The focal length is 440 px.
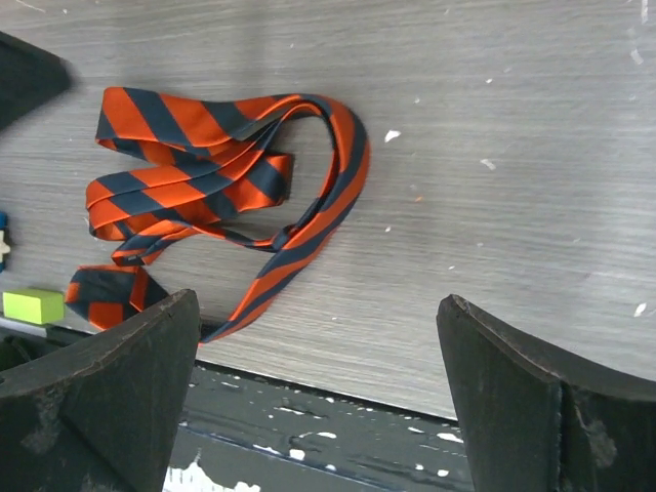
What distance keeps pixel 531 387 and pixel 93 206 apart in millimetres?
323

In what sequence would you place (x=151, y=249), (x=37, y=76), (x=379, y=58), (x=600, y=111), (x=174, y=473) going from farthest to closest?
(x=174, y=473) → (x=151, y=249) → (x=379, y=58) → (x=600, y=111) → (x=37, y=76)

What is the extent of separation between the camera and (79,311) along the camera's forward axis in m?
0.33

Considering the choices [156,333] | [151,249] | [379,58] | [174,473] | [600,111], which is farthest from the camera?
[174,473]

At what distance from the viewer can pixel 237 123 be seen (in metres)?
0.31

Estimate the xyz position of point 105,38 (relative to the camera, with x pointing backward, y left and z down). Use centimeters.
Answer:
(-36.9, 18.6, -17.4)

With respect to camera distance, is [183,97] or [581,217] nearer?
[581,217]

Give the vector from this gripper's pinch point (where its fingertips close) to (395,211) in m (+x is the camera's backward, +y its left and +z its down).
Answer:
(-0.155, -0.049, -0.043)

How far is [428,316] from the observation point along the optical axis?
0.999 ft

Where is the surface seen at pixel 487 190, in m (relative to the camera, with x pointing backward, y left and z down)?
(-0.282, -0.101, -0.035)

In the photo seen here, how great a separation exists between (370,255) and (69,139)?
0.962ft

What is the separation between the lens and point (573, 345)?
27.6cm

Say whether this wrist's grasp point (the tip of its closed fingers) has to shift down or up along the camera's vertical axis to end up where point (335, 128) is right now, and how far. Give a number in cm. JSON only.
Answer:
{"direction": "up", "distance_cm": 9.2}

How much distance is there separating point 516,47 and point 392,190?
11.3 centimetres

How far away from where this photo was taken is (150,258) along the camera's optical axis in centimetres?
37.2

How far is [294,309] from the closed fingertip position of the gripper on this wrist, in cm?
19.4

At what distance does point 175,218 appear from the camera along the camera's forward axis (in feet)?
1.10

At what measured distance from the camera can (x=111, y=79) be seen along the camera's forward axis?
1.220 ft

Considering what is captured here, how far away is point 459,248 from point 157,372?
225 mm

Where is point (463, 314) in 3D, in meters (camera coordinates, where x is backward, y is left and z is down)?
(-0.123, -0.038, 0.019)

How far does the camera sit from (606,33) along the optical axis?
9.86 inches

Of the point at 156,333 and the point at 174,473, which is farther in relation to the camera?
the point at 174,473

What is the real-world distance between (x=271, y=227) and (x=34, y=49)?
19.6 centimetres

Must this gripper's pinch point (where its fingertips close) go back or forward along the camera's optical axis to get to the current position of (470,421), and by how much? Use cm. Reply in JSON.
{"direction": "back", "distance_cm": 3.2}

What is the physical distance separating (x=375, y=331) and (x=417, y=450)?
92mm

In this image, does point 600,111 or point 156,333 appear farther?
point 600,111

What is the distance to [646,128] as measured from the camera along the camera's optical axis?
0.819ft
